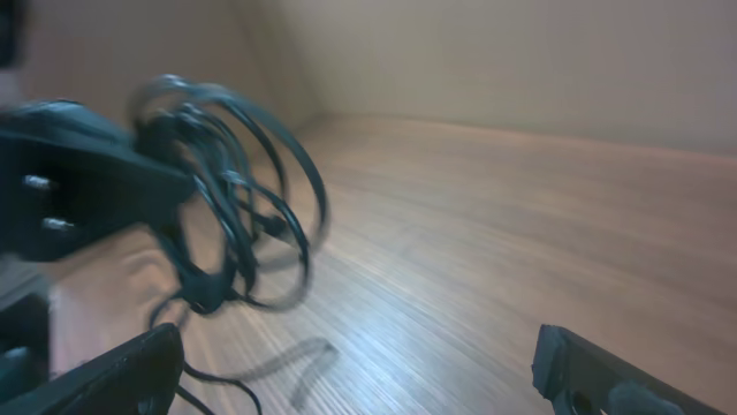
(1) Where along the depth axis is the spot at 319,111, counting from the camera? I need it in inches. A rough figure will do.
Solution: 44
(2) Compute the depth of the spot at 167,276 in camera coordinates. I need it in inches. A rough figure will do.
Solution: 27
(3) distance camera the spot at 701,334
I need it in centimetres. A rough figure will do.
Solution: 31
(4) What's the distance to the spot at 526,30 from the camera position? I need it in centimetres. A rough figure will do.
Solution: 55
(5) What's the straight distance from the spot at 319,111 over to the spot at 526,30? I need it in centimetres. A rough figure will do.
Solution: 68
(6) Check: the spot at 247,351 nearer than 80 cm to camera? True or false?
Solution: true
